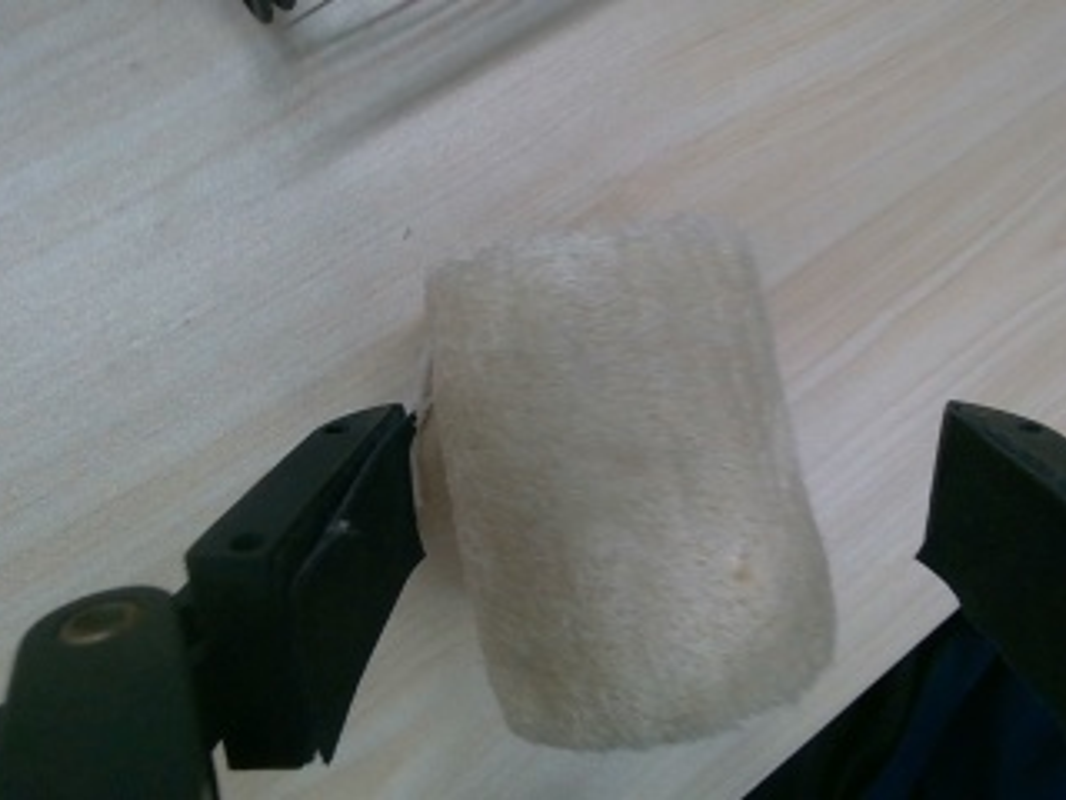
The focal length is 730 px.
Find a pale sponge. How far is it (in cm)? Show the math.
Pixel: (644, 561)
Endpoints: (557, 238), (677, 737)
Size in pixels = √((677 − 557)² + (737 − 238)²) = 513 px
Physical size ≈ 7.4 cm
Depth = focal length × physical size / size in pixels = 730 × 7.4 / 513 = 10.5 cm
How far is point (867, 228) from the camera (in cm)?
18.4
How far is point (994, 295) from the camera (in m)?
0.199
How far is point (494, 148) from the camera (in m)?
0.152
